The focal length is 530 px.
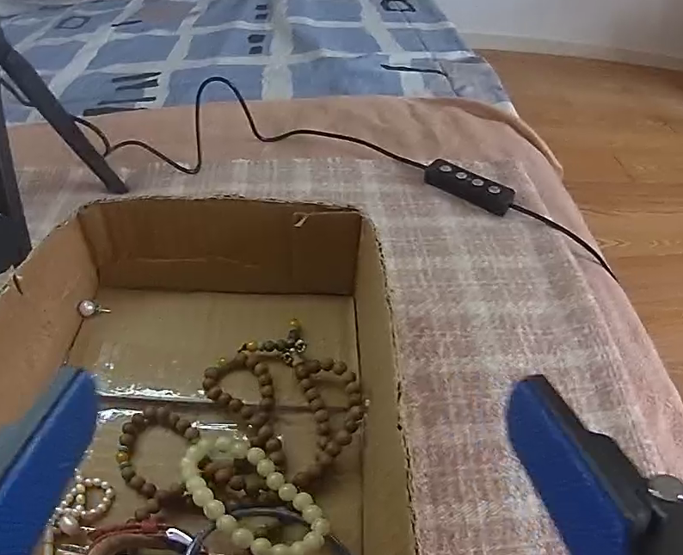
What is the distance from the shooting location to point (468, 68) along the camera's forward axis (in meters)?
0.600

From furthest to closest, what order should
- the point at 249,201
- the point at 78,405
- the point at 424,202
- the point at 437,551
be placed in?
the point at 424,202 > the point at 249,201 > the point at 437,551 > the point at 78,405

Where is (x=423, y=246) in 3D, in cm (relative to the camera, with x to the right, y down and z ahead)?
(5.3, -1.9, 34.1)

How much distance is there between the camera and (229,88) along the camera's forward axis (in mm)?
547

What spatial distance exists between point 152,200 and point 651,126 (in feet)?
4.467

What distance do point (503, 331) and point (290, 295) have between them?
0.122m

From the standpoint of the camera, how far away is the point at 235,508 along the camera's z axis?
0.205m

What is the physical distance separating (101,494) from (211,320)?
4.46 inches

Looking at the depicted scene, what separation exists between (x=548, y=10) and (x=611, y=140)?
600mm

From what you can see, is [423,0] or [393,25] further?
[423,0]

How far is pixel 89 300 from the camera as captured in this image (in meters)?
0.278

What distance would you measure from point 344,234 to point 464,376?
3.79 inches

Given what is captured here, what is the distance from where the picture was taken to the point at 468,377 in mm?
266

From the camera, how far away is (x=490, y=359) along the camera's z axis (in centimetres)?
27.4

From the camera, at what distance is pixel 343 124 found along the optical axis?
456mm

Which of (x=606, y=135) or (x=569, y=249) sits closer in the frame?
(x=569, y=249)

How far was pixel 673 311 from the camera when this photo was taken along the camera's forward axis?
0.742 meters

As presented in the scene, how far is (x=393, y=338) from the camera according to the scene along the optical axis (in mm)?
207

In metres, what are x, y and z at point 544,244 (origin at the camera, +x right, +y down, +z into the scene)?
(0.137, -0.020, 0.341)

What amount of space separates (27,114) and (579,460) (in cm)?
63.5

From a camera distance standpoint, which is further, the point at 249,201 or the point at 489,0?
the point at 489,0

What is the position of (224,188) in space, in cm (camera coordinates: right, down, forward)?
(-8.7, -6.6, 38.2)

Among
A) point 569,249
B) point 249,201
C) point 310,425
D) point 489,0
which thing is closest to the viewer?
point 310,425
